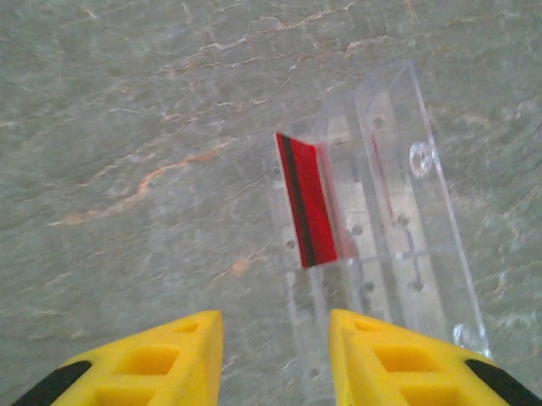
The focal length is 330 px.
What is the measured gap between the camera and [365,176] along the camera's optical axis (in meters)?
0.264

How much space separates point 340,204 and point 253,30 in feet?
0.579

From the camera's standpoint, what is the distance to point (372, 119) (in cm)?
27.0

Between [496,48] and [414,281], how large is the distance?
0.196 m

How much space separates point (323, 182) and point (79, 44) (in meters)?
0.281

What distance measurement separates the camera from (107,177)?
0.303 metres

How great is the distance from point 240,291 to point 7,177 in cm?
25.9

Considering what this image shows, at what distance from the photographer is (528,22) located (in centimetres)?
26.0

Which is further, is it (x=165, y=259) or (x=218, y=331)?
(x=165, y=259)

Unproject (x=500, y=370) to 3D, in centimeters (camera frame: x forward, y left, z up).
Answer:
(6.1, -4.2, -3.2)

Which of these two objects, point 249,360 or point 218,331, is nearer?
point 218,331

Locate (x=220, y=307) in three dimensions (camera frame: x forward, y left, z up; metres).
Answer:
(0.269, 0.044, -0.087)

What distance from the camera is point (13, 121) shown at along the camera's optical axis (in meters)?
0.329

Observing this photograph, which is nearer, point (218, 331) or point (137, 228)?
point (218, 331)

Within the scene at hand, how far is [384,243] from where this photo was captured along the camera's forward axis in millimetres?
255

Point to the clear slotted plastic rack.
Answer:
(406, 245)

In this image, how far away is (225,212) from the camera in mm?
280

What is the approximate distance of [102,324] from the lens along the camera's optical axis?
0.284 m
